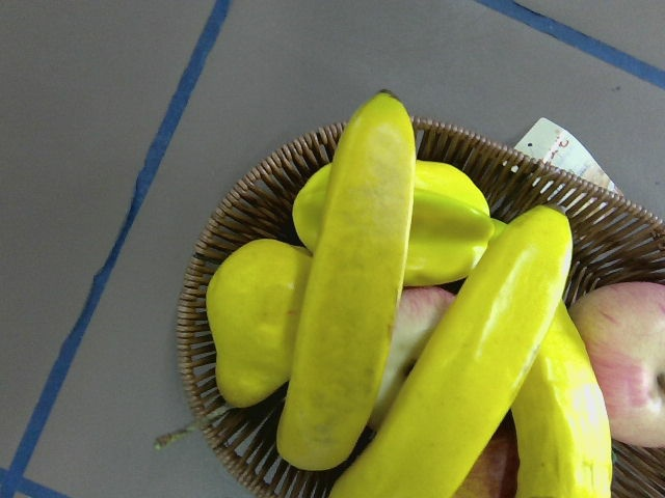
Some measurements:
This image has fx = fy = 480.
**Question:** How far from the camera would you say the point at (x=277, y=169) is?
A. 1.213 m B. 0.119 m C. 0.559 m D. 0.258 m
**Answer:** D.

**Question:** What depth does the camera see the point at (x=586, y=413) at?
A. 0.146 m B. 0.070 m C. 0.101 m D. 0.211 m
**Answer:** D.

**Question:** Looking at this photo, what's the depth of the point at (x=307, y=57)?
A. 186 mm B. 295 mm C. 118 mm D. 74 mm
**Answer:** B.

